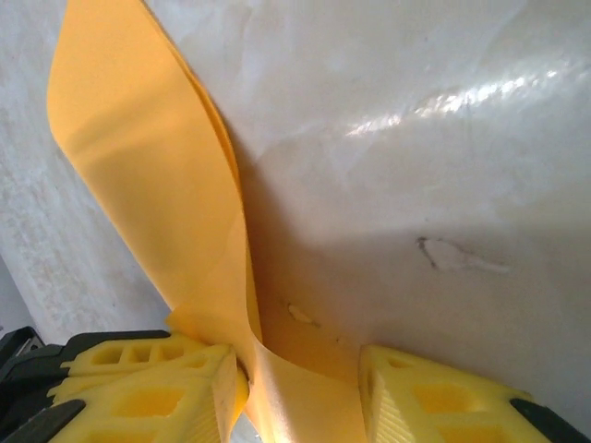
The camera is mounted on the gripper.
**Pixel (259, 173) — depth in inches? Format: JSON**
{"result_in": 3.8}

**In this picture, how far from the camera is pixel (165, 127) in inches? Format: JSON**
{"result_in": 4.6}

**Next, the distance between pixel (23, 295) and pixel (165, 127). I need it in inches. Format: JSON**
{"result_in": 23.0}

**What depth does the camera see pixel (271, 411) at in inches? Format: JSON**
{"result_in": 4.8}

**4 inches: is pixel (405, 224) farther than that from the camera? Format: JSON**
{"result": false}

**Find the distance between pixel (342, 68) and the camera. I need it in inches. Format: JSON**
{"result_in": 2.8}

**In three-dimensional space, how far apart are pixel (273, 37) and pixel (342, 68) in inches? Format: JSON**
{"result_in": 0.7}

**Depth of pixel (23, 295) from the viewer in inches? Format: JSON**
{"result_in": 21.5}

